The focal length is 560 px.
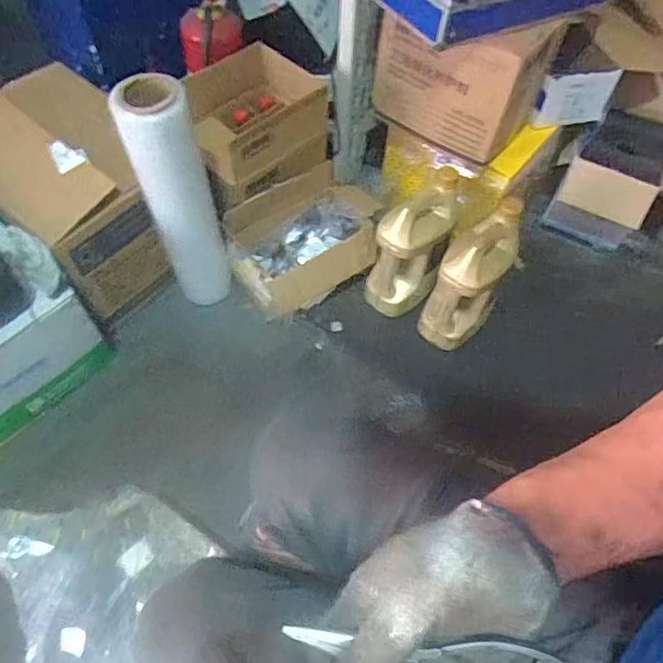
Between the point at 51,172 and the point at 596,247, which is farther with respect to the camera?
the point at 596,247

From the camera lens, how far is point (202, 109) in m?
1.326

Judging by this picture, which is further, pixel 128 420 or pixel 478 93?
pixel 128 420

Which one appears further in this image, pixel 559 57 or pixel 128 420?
pixel 128 420

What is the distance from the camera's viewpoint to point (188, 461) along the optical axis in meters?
1.060

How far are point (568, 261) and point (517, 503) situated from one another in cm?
121.7

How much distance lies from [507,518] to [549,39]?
997mm

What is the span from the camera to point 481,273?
1.021 m

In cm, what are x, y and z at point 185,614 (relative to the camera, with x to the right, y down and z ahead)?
(-11.9, 23.1, 45.5)

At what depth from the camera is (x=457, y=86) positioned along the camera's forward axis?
3.430ft

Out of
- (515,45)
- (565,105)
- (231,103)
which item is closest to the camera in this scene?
(515,45)

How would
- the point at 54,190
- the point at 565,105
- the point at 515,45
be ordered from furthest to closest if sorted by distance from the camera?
1. the point at 565,105
2. the point at 54,190
3. the point at 515,45

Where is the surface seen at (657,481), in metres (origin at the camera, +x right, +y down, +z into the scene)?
(0.183, 0.084, 0.313)

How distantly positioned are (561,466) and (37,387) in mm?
1049

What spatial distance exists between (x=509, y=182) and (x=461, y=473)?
2.856 feet

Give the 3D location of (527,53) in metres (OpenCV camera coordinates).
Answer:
(0.351, -0.499, 0.999)

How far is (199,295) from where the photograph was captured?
1283 mm

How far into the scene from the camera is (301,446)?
43.44 inches

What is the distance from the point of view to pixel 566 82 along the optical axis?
3.744 feet

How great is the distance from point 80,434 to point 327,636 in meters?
1.076

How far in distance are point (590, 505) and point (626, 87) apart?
119.3 cm

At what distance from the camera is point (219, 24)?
4.186 feet

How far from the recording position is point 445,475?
0.507 m
